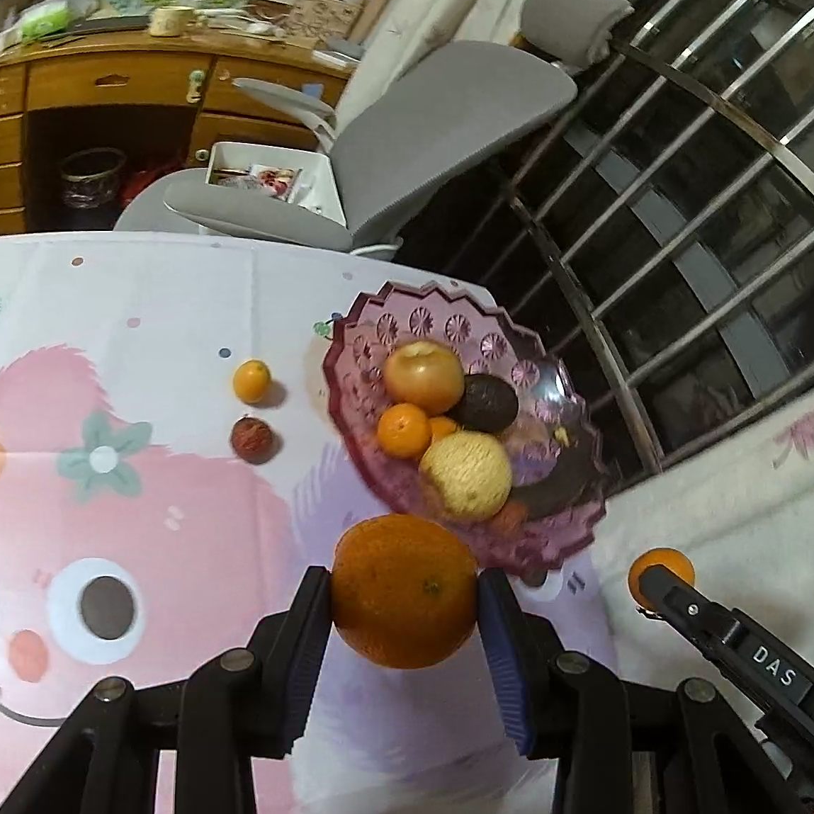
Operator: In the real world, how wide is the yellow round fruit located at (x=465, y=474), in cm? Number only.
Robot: 5.7
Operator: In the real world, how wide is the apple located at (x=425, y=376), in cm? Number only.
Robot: 6.7
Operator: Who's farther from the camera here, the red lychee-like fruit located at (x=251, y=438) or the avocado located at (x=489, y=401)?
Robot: avocado
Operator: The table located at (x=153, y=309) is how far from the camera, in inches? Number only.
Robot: 12.7
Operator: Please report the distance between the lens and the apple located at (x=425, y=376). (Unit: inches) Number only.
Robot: 12.9
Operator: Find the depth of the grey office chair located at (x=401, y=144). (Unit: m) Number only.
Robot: 0.543
